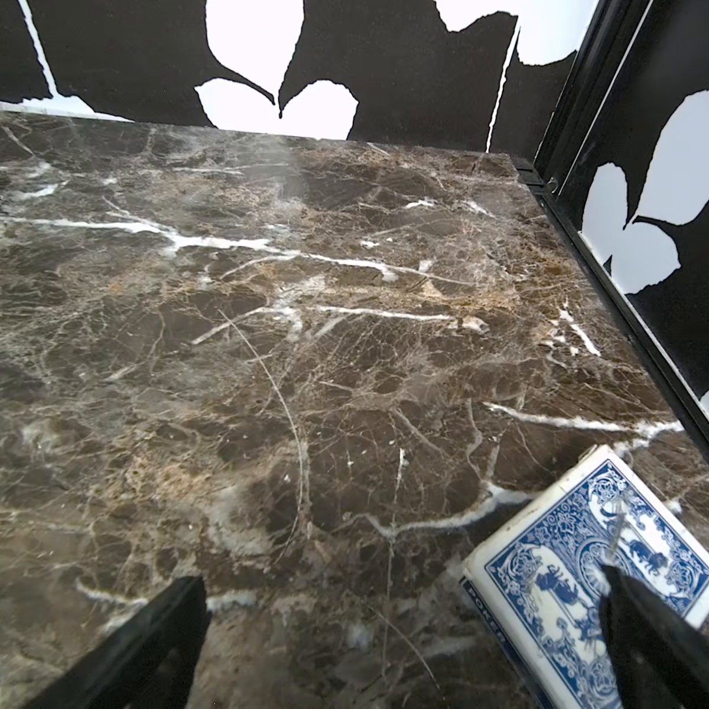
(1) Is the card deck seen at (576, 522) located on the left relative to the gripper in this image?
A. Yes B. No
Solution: B. No
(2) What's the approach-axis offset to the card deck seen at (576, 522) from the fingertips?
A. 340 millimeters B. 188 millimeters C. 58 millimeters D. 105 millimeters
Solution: C. 58 millimeters
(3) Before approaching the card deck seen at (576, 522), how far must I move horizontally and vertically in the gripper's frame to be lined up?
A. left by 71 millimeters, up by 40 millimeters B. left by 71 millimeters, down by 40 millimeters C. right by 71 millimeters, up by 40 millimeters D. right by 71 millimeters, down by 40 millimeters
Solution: D. right by 71 millimeters, down by 40 millimeters
